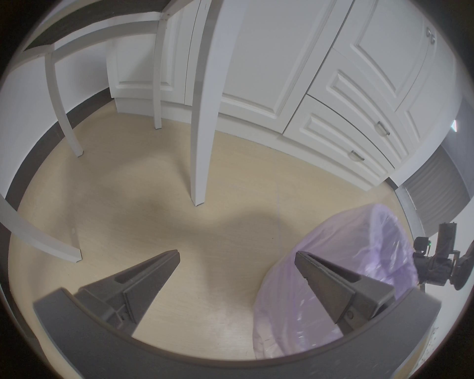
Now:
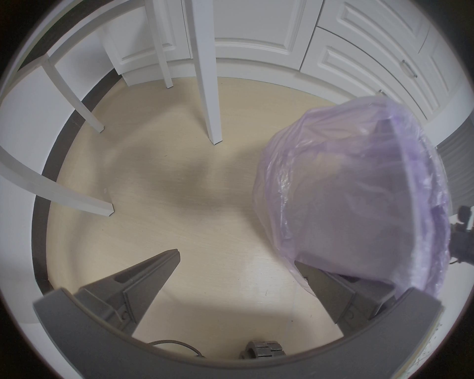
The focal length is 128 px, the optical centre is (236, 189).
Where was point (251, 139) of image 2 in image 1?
[232, 203]
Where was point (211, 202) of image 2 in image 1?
[189, 269]
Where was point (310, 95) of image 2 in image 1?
[289, 156]
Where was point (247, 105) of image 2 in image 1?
[231, 165]
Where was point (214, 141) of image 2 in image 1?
[196, 202]
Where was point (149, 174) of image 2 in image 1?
[123, 227]
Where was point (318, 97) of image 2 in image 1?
[295, 157]
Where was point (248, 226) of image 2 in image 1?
[227, 294]
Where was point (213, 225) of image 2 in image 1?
[191, 293]
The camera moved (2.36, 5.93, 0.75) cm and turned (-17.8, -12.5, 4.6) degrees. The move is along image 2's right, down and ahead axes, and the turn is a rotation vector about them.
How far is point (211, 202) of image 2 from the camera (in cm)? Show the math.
Match in image 1: (189, 269)
Lens distortion: too large to triangulate
Estimated depth ~ 26.3 cm
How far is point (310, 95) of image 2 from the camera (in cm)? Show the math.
Match in image 1: (289, 156)
Lens distortion: too large to triangulate
Estimated depth ~ 40.6 cm
